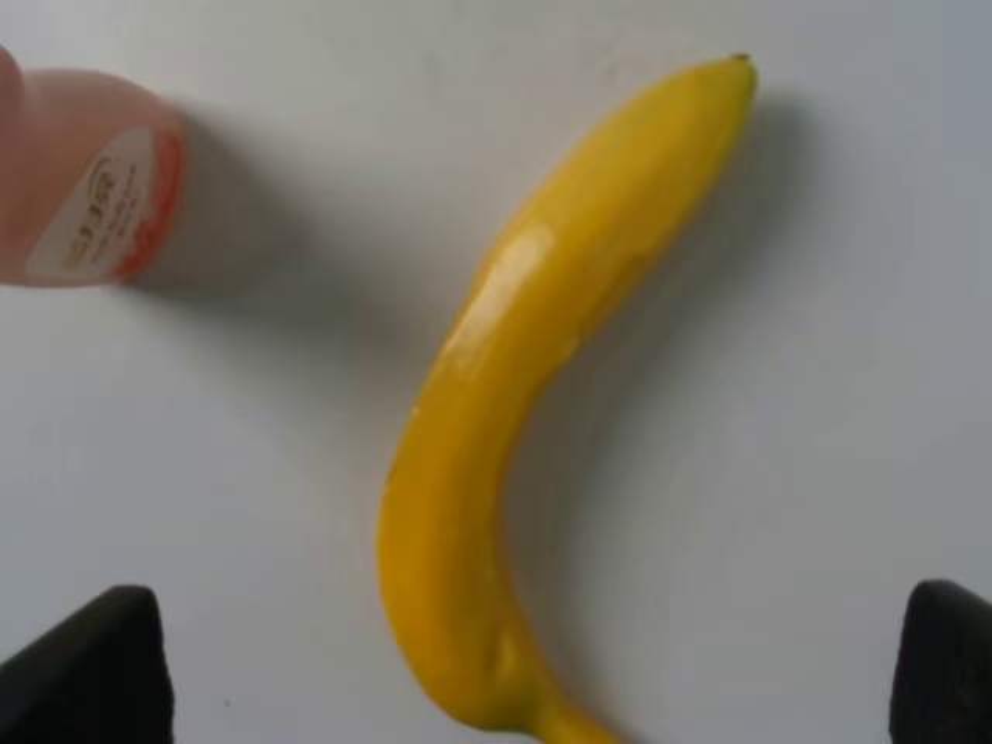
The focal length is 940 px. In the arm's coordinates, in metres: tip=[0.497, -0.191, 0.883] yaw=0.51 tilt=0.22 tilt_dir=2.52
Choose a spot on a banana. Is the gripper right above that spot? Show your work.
Banana: at (512, 433)
Where the gripper would land: (538, 392)
Gap right in the image ~ -0.007 m
Gap up in the image ~ -0.011 m
Image right, in the arm's axes = (cos(yaw), sin(yaw)) = (cos(0.51), sin(0.51)) = (0.873, 0.488)
Image up, in the arm's axes = (-sin(yaw), cos(yaw)) = (-0.488, 0.873)
Move = gap right * image right + gap up * image up = -0.007 * (0.873, 0.488) + (-0.011) * (-0.488, 0.873) = (-0.001, -0.013) m
New position = tip + move = (0.497, -0.191) + (-0.001, -0.013) = (0.496, -0.204) m
Length of the move = sqrt((-0.001)**2 + (-0.013)**2) = 0.013 m
Lined up (within 0.02 m)? 0.013 < 0.02, so yes
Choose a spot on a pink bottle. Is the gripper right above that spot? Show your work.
Pink bottle: at (79, 180)
Where the gripper would land: (538, 392)
Gap right in the image ~ -0.103 m
Gap up in the image ~ 0.052 m
Image right, in the arm's axes = (cos(yaw), sin(yaw)) = (cos(0.51), sin(0.51)) = (0.873, 0.488)
Image up, in the arm's axes = (-sin(yaw), cos(yaw)) = (-0.488, 0.873)
Move = gap right * image right + gap up * image up = -0.103 * (0.873, 0.488) + 0.052 * (-0.488, 0.873) = (-0.115, -0.005) m
New position = tip + move = (0.497, -0.191) + (-0.115, -0.005) = (0.382, -0.196) m
Length of the move = sqrt((-0.115)**2 + (-0.005)**2) = 0.115 m
Lined up (within 0.02 m)? 0.115 >= 0.02, so no
